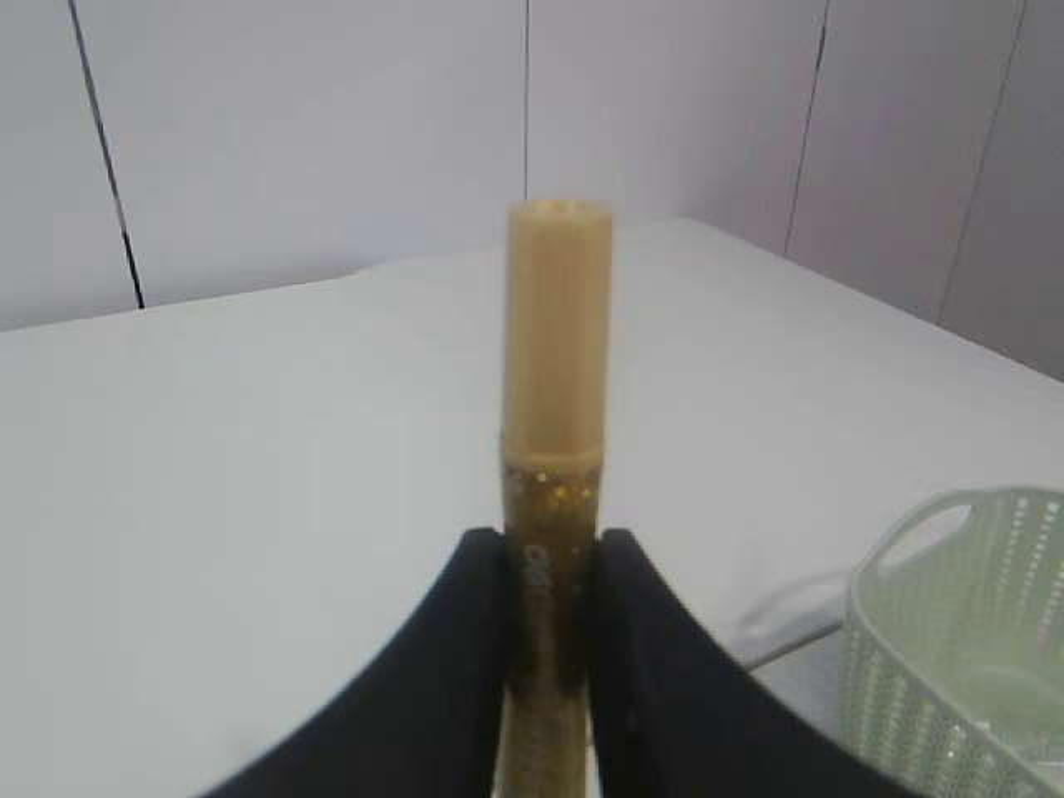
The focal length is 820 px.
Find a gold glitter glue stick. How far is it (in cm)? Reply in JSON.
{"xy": [557, 333], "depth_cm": 9.7}
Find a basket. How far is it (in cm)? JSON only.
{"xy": [981, 649], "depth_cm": 38.5}
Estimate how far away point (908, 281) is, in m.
1.198
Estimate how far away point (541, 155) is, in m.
0.879
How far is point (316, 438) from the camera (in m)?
0.562
